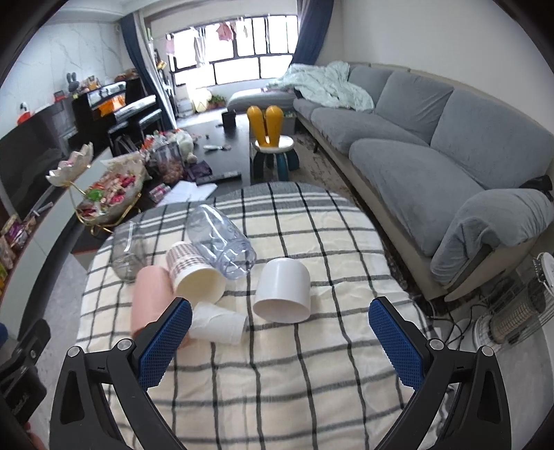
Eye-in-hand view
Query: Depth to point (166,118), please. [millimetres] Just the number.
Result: 2387
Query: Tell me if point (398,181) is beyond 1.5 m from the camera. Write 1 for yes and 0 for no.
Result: 0
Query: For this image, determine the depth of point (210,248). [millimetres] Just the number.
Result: 278
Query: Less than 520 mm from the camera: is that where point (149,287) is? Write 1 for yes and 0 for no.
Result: 1
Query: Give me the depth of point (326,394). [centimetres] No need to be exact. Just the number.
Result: 19
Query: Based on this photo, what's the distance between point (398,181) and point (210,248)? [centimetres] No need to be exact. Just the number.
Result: 68
